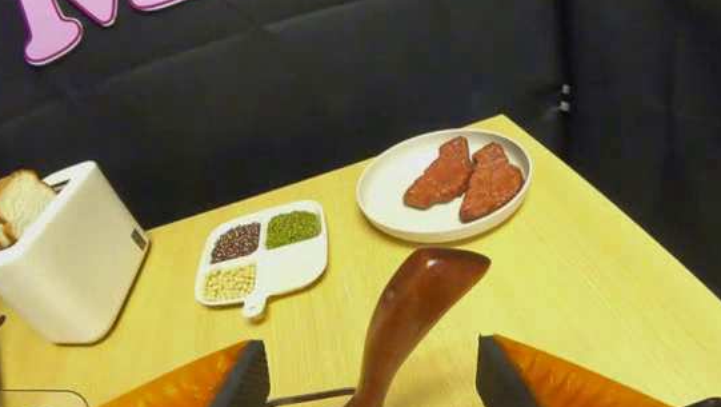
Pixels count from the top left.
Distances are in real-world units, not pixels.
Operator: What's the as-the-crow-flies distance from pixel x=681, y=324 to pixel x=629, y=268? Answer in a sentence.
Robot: The distance of pixel x=681, y=324 from pixel x=629, y=268 is about 3.1 inches.
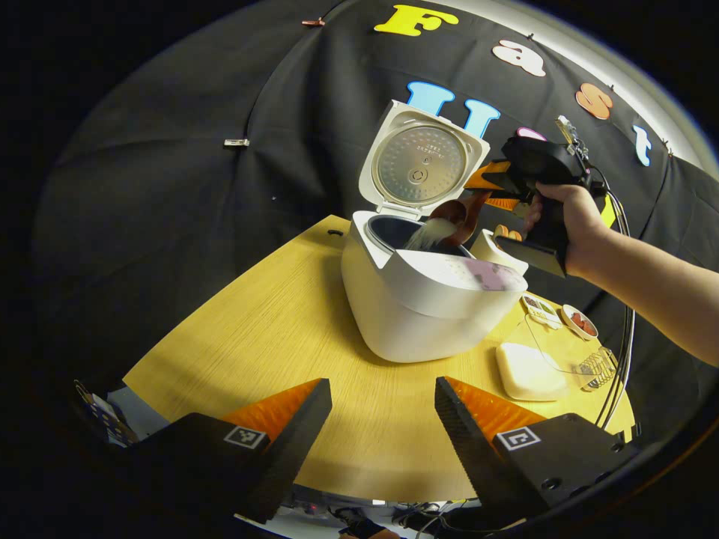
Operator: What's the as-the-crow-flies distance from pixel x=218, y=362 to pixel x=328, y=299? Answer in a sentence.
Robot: The distance of pixel x=218, y=362 from pixel x=328, y=299 is about 9.2 inches.
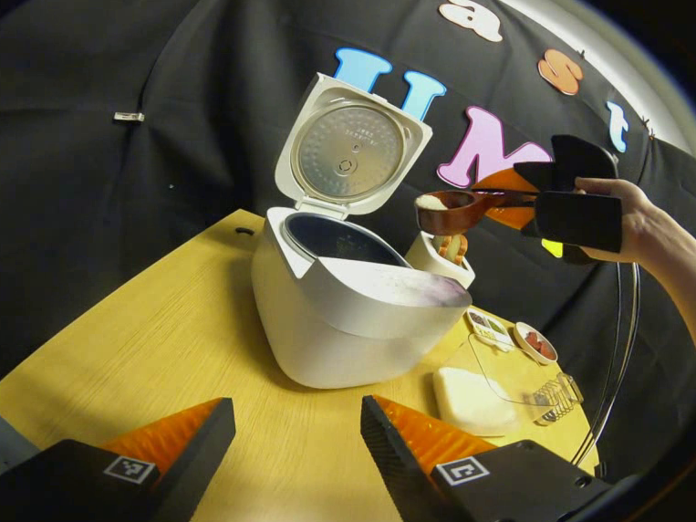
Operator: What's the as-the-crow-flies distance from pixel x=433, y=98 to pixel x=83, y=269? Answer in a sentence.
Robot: The distance of pixel x=433, y=98 from pixel x=83, y=269 is about 45.5 inches.
